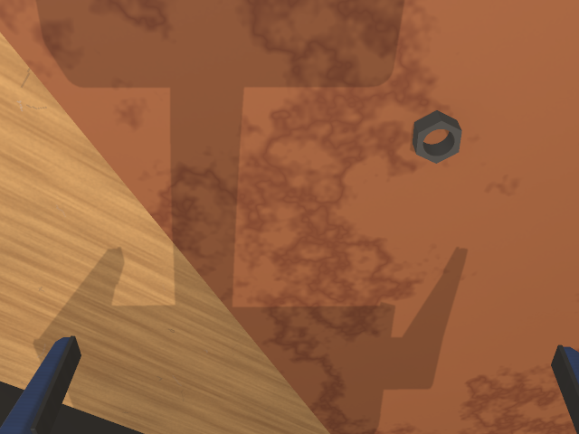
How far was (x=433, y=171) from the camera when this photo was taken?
14.6cm

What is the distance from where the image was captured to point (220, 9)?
120 millimetres

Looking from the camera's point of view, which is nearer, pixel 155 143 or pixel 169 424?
pixel 155 143

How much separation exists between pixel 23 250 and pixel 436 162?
10.7 cm

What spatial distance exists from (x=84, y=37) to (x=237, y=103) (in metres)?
0.03

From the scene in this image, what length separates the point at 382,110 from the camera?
0.444 feet

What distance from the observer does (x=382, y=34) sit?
124 mm

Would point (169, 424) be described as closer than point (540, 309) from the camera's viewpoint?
No

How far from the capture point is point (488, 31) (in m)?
0.12

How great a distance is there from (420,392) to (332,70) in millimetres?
120

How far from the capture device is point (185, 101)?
0.436 ft

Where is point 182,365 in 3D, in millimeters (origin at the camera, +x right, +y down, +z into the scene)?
(-34, 47, 192)

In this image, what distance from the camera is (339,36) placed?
0.12 metres

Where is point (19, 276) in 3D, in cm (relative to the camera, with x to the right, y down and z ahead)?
(-7.3, 1.6, 16.6)

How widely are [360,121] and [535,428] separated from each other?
144mm

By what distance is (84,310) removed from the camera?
175mm
